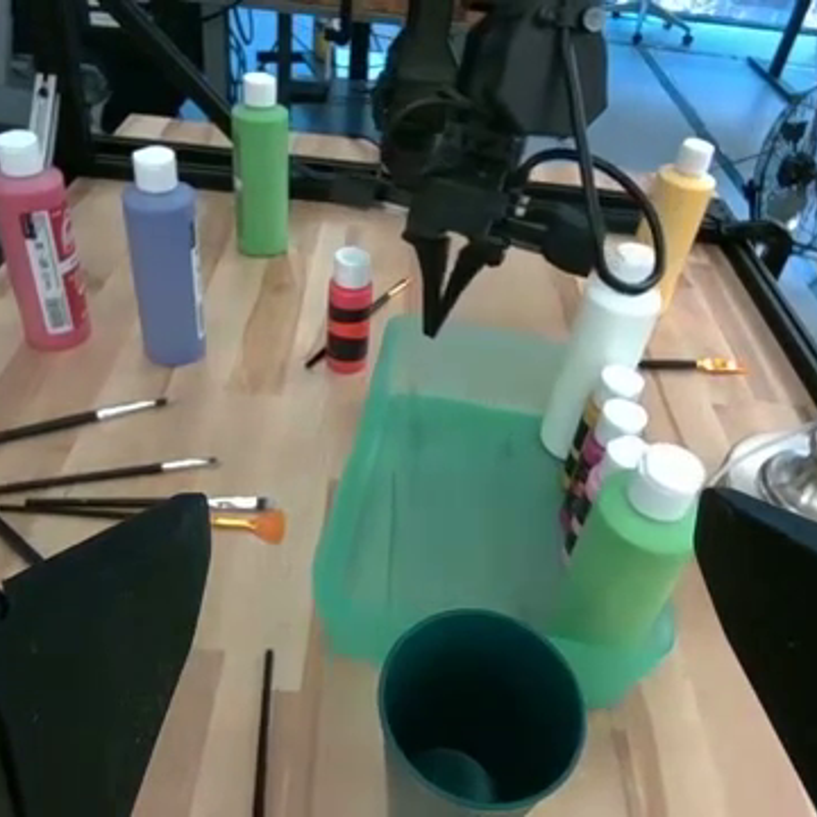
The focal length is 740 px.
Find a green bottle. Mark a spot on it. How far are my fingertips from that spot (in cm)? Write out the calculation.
Where the fingertips would meet: at (472, 528), depth: about 10.9 cm
Green bottle: at (262, 121), depth: about 62.5 cm
Forward = object depth - fingertip depth = 62.5 - 10.9 = 51.6 cm
Right of the fingertips: about -13.0 cm
Down from the fingertips: about -26.0 cm
Straight-line distance = sqrt(forward^2 + right^2 + down^2) = sqrt(51.6^2 + (-13.0)^2 + (-26.0)^2) = 59.2 cm
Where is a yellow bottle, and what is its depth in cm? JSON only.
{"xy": [681, 191], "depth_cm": 62.1}
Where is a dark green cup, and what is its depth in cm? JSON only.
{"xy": [479, 700], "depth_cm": 34.5}
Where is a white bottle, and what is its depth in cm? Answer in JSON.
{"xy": [616, 318], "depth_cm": 45.9}
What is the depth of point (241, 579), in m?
0.44
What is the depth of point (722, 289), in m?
0.76
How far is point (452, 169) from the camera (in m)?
0.43
